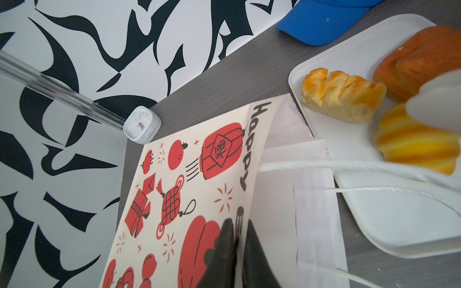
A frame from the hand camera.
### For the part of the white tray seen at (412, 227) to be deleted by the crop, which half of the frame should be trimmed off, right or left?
right

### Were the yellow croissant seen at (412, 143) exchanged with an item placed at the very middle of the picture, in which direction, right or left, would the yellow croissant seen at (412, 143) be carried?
left

